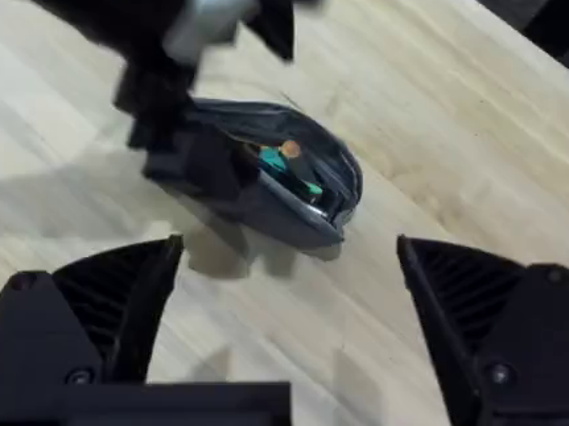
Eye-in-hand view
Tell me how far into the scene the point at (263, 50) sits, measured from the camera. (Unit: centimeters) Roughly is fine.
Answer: Approx. 60 cm
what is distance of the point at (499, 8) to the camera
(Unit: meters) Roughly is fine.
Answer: Approx. 2.01 m
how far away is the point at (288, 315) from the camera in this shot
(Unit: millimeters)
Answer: Approx. 500 mm
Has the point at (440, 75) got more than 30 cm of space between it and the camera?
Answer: Yep
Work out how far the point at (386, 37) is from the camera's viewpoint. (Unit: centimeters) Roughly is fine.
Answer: Approx. 63 cm
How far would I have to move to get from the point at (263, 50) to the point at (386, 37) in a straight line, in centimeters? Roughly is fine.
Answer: Approx. 17 cm
